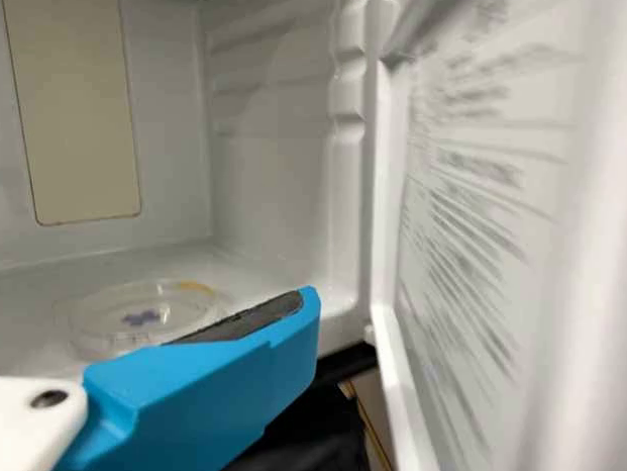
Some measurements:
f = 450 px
I'd like the distance from the camera to the spot at pixel 87,214. -> 0.455 meters
how far apart the spot at pixel 366,130 and the white incubator at pixel 276,175 -> 0.118 meters
Next: the white incubator at pixel 276,175 or the spot at pixel 339,74, which is closer to the camera? -> The spot at pixel 339,74
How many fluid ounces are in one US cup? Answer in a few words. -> 8 fluid ounces
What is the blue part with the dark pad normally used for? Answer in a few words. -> Gripping and holding objects
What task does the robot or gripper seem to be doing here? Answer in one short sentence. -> It seems to be placing a clear round dish into a white compartment or taking it out.
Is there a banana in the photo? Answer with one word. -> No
